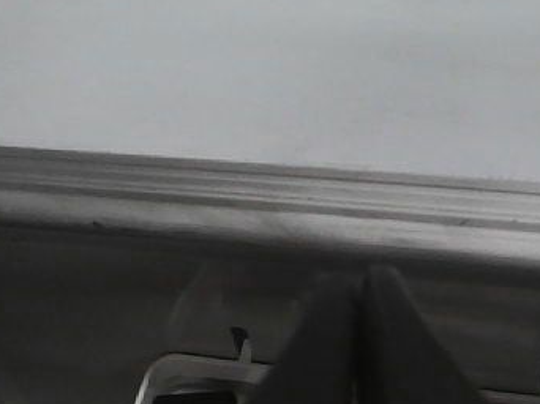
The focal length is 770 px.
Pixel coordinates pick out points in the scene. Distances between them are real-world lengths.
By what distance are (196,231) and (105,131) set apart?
40 mm

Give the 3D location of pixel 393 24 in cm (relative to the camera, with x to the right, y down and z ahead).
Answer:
(3.1, -4.5, 19.2)

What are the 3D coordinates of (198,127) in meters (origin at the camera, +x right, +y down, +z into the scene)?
(-0.020, -0.021, 0.214)

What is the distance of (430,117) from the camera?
19.4 centimetres

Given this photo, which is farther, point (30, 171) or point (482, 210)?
point (30, 171)

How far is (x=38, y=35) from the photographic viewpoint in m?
0.222

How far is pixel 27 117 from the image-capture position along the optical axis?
22.8 centimetres

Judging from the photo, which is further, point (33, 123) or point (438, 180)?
point (33, 123)

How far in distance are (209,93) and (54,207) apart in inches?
1.94

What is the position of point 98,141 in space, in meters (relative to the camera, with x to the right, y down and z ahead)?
(-0.047, -0.017, 0.222)

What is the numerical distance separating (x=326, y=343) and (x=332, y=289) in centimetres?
1.4

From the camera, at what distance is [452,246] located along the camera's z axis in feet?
0.634

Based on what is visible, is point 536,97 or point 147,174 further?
point 147,174

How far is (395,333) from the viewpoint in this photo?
0.308 ft

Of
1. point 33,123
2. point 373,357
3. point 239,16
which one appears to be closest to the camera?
point 373,357

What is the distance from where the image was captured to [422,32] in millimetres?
190

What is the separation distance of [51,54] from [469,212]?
123 millimetres

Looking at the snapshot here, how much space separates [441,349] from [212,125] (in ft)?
0.436

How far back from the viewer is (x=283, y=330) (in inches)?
10.96

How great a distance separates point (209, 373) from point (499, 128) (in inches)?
7.56

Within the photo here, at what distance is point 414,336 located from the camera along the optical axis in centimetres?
9.3

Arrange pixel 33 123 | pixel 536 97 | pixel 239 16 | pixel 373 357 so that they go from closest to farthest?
pixel 373 357, pixel 536 97, pixel 239 16, pixel 33 123

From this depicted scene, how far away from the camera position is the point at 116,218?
8.17 inches
